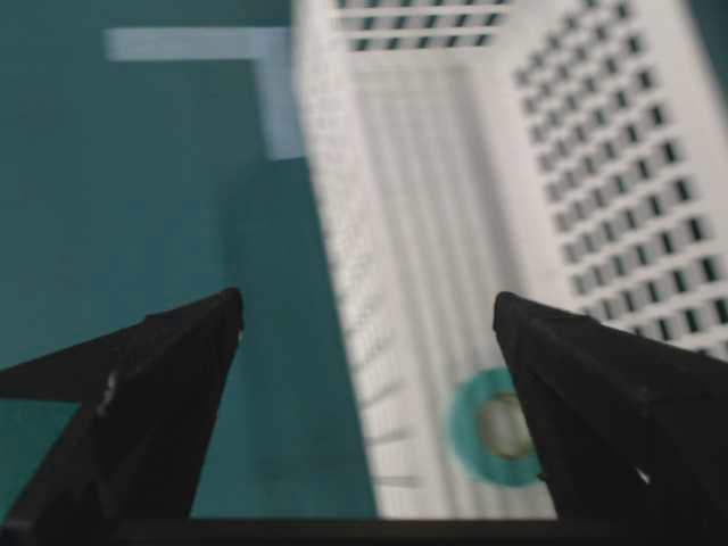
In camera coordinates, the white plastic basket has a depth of 36 cm.
